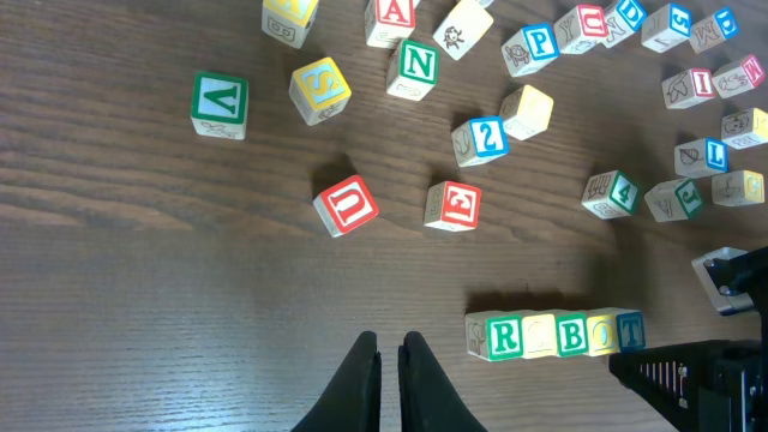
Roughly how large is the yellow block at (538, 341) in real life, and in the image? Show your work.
Actual size ~ 3.0 cm
Endpoints: (537, 315), (540, 357)
Size in pixels = sqrt((540 - 537)**2 + (357 - 315)**2) = 42 px
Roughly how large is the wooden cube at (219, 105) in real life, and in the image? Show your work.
Actual size ~ 3.7 cm
Endpoints: (216, 136), (223, 76)
Size in pixels = sqrt((223 - 216)**2 + (136 - 76)**2) = 60 px
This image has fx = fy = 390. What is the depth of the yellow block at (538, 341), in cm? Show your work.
Depth = focal length * actual size / size in pixels = 390 * 3.0 / 42 = 27.9 cm
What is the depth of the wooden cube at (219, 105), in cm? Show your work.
Depth = focal length * actual size / size in pixels = 390 * 3.7 / 60 = 24.1 cm
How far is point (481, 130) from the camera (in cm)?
29.2
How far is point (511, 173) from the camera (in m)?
0.332
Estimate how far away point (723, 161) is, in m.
0.379
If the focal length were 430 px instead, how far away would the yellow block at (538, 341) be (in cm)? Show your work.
Depth = focal length * actual size / size in pixels = 430 * 3.0 / 42 = 30.7 cm
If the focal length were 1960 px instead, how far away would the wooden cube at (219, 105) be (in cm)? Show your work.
Depth = focal length * actual size / size in pixels = 1960 * 3.7 / 60 = 120.9 cm
